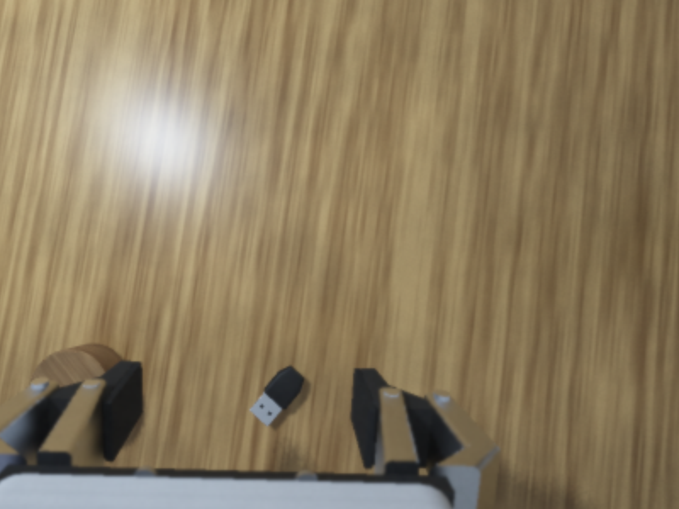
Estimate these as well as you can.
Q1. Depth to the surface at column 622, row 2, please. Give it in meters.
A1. Maybe 0.235m.

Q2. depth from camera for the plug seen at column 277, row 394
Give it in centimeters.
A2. It's about 21.1cm away.

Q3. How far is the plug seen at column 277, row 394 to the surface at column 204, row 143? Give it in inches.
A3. Roughly 5.5in.

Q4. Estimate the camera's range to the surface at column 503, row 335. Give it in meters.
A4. Somewhere near 0.223m.

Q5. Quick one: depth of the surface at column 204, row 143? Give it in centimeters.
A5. The surface at column 204, row 143 sits about 22.6cm away.

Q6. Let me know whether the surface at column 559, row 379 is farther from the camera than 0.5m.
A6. no

